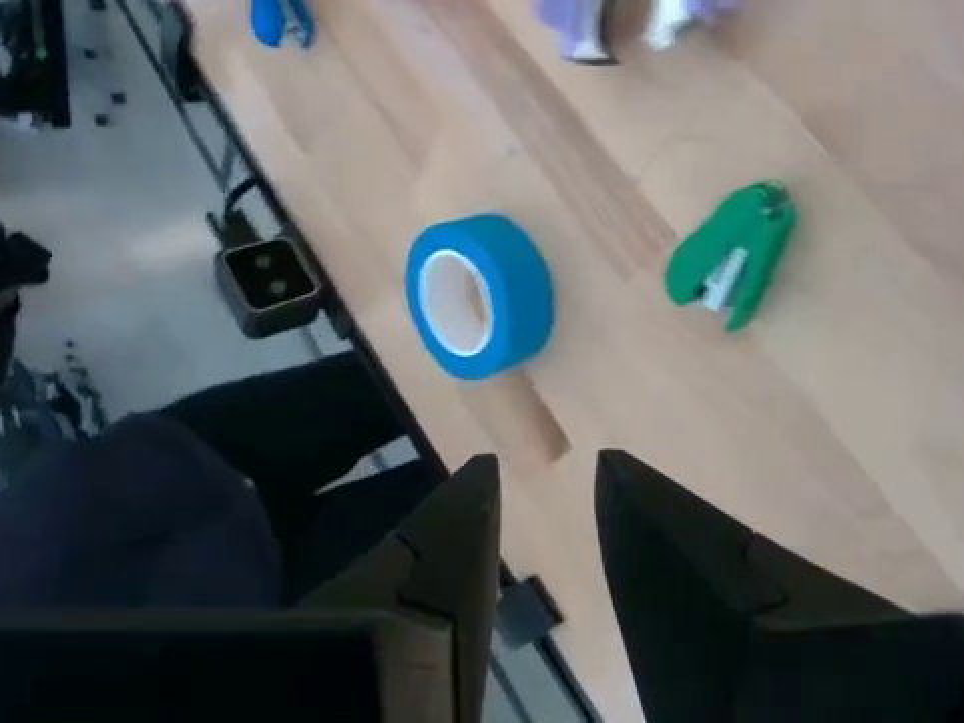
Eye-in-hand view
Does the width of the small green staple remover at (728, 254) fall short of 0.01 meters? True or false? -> false
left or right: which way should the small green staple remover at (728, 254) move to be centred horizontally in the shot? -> left
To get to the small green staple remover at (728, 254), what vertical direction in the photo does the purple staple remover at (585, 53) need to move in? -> down
